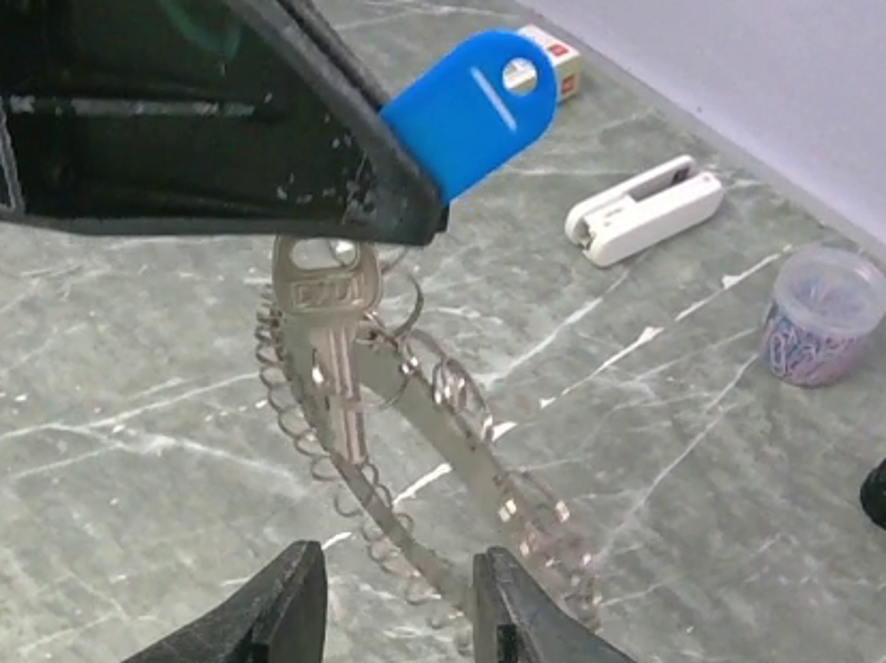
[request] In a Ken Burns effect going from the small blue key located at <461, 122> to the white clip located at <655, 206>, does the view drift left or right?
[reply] Right.
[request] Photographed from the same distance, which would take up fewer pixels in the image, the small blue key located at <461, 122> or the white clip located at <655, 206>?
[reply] The small blue key.
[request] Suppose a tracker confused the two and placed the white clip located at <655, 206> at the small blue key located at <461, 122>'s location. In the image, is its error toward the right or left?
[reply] Left.
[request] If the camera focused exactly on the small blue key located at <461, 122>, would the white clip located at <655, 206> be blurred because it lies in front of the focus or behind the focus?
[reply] Behind the focus.
